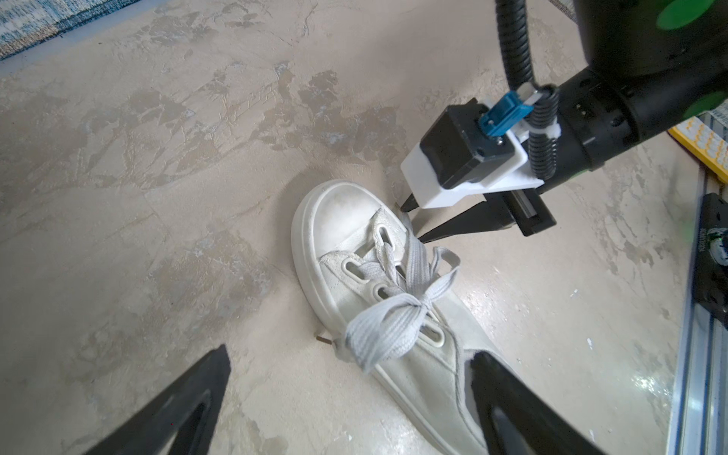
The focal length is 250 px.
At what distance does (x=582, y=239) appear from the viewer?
1.054 ft

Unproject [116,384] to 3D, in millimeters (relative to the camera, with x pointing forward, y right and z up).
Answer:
(181, -165, -110)

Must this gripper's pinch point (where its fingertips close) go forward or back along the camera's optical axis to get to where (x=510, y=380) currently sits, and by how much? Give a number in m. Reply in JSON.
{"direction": "back", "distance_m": 0.020}

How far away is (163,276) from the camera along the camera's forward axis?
0.680ft

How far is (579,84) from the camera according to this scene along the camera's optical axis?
0.161 metres

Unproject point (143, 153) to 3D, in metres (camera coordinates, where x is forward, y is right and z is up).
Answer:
(0.233, -0.188, 0.056)

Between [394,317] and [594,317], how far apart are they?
30.1 centimetres

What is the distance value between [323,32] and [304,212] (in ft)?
0.832

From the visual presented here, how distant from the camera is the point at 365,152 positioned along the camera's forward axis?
287mm

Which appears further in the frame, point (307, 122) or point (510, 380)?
point (307, 122)

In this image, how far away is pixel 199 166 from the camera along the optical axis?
241 millimetres

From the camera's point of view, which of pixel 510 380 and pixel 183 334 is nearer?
pixel 510 380

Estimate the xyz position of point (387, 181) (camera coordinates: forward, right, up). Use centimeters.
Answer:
(28.2, 4.2, 4.0)

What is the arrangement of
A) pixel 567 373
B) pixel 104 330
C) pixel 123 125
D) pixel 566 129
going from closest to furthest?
pixel 566 129 < pixel 104 330 < pixel 123 125 < pixel 567 373

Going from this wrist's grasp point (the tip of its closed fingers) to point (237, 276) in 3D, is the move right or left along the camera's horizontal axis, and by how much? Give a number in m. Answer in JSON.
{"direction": "left", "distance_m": 0.095}

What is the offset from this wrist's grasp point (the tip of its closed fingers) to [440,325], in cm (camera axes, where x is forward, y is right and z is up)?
(7.3, 6.1, -1.4)

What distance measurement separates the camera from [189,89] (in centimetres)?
26.3

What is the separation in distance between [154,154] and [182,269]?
0.106 m

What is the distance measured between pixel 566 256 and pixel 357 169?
0.273m

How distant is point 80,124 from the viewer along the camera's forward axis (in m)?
0.228

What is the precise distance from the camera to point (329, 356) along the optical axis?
217 mm

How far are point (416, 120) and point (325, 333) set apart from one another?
0.828 ft

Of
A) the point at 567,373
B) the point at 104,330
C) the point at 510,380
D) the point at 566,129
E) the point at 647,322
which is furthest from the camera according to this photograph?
the point at 647,322

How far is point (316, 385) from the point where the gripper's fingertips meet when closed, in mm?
139

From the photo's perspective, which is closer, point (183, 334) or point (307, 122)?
point (183, 334)

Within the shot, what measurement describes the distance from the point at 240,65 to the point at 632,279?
20.97 inches

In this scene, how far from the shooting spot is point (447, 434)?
0.169 meters
